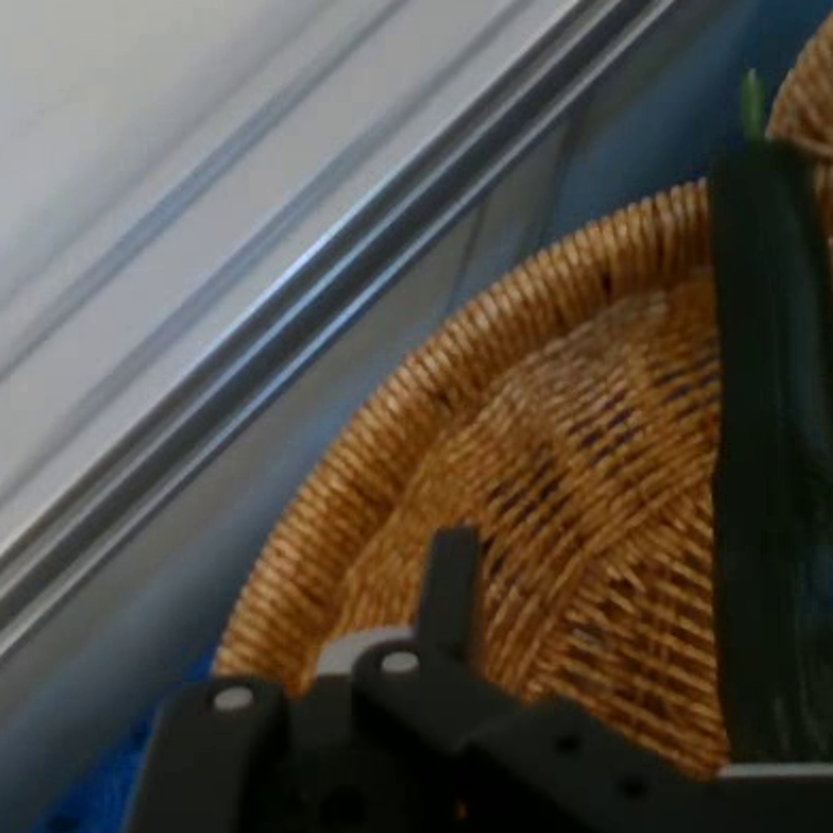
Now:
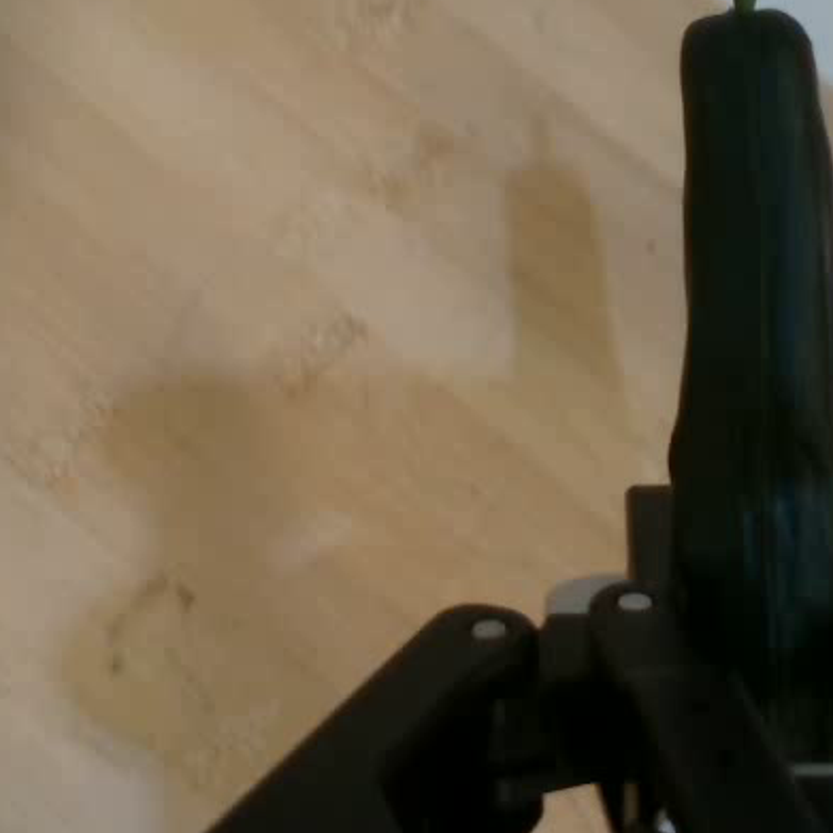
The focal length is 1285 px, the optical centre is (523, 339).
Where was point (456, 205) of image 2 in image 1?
out of view
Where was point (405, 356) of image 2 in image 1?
out of view
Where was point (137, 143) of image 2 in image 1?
out of view
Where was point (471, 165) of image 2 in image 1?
out of view
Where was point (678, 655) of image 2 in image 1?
on the gripper
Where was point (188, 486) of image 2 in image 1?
out of view
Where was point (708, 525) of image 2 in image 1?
moved
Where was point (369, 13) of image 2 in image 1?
out of view
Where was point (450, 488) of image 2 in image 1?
out of view
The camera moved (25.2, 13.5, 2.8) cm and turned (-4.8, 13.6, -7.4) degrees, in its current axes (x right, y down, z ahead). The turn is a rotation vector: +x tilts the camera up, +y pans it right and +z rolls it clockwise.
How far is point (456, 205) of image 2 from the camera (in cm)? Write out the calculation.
Same point in image 1: out of view, so can't triangulate
Depth ~ 29.6 cm
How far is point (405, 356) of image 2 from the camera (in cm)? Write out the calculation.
Same point in image 1: out of view, so can't triangulate
Depth ~ 28.8 cm
